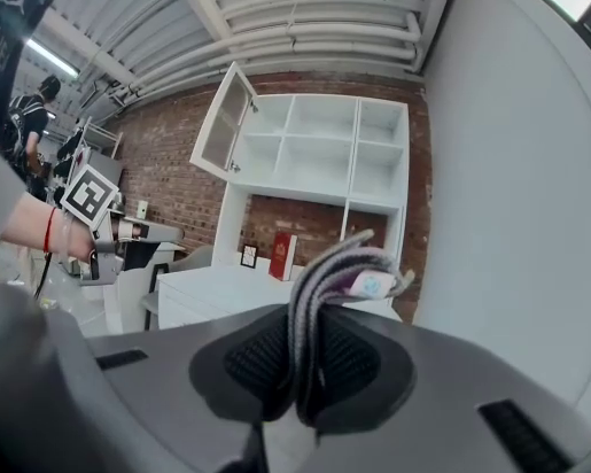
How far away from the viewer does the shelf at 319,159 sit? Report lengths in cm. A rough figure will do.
111
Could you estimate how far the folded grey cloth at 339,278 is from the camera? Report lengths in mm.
98
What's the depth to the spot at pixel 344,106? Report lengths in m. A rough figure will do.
0.89
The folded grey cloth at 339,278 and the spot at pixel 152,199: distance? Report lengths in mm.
2164
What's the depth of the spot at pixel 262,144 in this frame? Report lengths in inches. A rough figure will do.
41
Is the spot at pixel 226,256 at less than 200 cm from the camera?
yes
